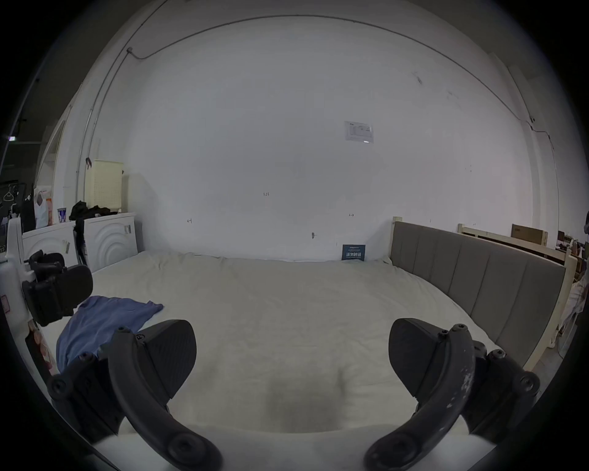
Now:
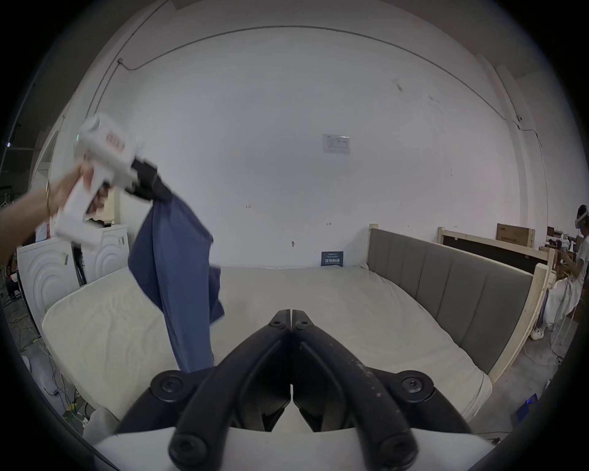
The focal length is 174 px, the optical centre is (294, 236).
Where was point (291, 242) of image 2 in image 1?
[311, 233]
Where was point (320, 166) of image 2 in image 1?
[343, 154]
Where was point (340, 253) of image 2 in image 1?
[362, 247]
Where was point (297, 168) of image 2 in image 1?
[319, 155]
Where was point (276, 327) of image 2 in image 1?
on the gripper
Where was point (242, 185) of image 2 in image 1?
[260, 171]
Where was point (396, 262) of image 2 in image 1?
[426, 256]
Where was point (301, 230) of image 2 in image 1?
[322, 221]
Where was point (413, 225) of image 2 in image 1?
[434, 220]
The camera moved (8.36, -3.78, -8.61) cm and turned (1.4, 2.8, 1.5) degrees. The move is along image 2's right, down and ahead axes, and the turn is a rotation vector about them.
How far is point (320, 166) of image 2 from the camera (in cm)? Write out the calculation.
Match in image 1: (343, 154)
Lens distortion: too large to triangulate
Estimated depth ≈ 125.8 cm
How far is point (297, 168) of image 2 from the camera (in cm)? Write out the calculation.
Match in image 1: (319, 155)
Lens distortion: too large to triangulate
Estimated depth ≈ 125.6 cm
